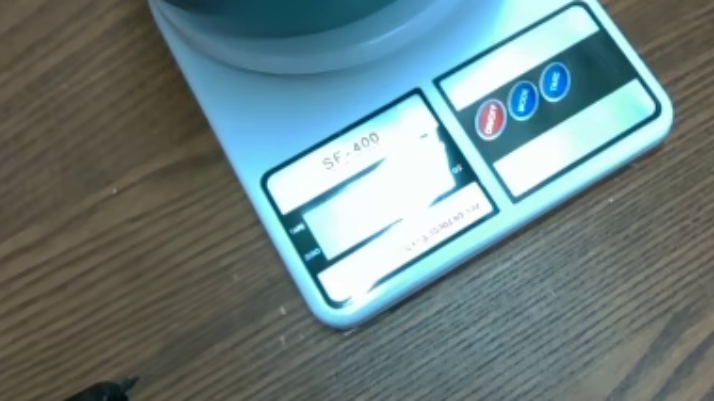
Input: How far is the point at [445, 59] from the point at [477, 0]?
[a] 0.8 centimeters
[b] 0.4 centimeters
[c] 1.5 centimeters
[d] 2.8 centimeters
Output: [d]
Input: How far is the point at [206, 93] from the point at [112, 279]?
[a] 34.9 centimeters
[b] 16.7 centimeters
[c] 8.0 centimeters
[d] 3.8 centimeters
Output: [c]
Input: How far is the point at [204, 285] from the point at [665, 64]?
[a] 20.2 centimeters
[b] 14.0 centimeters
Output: [a]
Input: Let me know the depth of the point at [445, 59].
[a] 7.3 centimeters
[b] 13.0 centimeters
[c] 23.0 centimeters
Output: [c]
